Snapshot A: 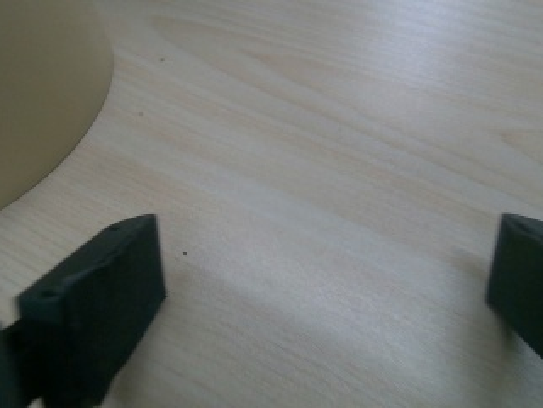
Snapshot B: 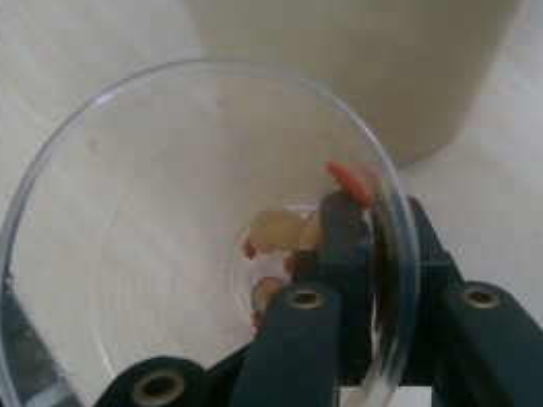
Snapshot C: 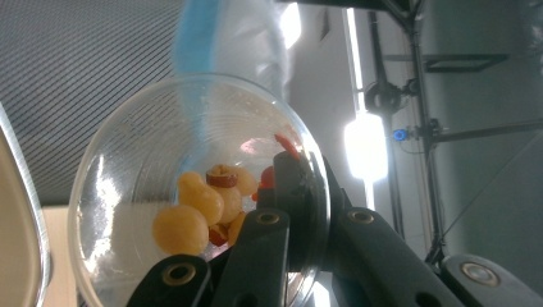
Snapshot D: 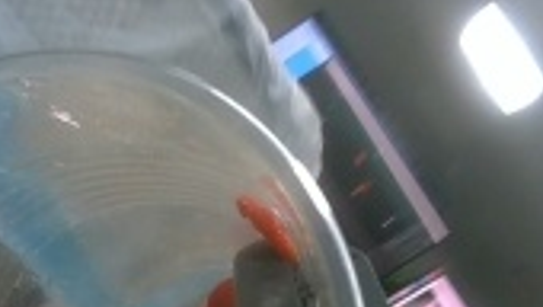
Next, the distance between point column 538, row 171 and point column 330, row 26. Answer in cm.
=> That's roughly 92.6 centimetres.
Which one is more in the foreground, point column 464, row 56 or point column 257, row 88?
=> Point column 257, row 88 sits closer.
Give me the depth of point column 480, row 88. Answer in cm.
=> 259.9 centimetres, roughly.
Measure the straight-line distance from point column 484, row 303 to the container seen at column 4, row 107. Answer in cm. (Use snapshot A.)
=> Estimated: 14.0 centimetres.
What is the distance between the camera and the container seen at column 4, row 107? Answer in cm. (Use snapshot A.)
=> The depth is 10.3 centimetres.
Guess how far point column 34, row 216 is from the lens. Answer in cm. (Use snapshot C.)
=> The camera is 13.0 centimetres from point column 34, row 216.
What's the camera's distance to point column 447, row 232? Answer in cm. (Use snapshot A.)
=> It's roughly 10.6 centimetres from the lens.
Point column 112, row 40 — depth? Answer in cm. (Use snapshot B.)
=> It's 25.6 centimetres away.
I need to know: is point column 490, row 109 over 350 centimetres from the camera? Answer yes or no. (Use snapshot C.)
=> No
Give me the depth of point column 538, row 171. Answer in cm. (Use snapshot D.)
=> Roughly 252.4 centimetres.
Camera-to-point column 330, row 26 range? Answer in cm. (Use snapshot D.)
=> The camera is 274.7 centimetres from point column 330, row 26.
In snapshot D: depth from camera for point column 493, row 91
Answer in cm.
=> Approximately 258.8 centimetres.
